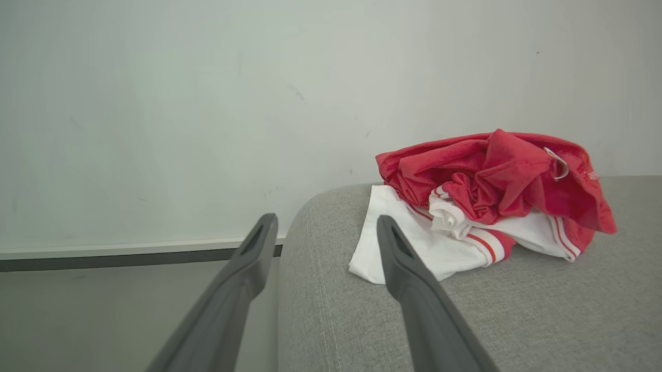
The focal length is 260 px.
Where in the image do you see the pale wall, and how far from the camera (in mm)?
(207, 104), 483 mm

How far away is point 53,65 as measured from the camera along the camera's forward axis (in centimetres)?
40.5

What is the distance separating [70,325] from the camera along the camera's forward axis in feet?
1.609

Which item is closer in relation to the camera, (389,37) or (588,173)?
(588,173)

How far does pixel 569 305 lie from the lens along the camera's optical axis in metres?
0.174

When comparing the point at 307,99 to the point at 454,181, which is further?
the point at 307,99

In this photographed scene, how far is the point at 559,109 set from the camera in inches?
23.95

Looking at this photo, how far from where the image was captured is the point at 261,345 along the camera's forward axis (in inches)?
19.65

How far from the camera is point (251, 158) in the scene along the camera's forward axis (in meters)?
0.554

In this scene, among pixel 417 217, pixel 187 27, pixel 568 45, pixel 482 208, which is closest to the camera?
pixel 482 208

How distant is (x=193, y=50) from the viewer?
0.435 meters

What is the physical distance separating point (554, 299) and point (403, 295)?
18.2 centimetres

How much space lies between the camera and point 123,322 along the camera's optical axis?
0.512m

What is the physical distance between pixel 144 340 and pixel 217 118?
1.525 ft

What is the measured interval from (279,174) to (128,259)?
44.9 cm

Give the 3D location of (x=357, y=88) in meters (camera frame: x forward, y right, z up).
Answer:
(0.513, 0.058, 0.245)

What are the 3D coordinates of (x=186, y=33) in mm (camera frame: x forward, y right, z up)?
(420, -244, 299)

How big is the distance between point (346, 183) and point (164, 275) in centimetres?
51.2
